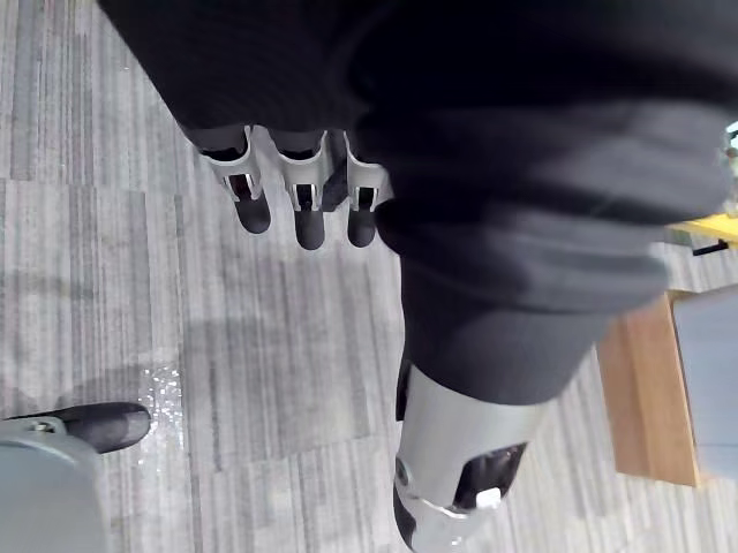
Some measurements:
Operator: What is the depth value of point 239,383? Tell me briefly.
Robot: Looking through the camera, point 239,383 is about 572 mm away.
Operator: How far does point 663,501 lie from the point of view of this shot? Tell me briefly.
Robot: From where the picture was taken, point 663,501 is about 994 mm away.
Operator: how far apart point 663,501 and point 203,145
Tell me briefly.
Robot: The straight-line distance between point 663,501 and point 203,145 is 1410 mm.
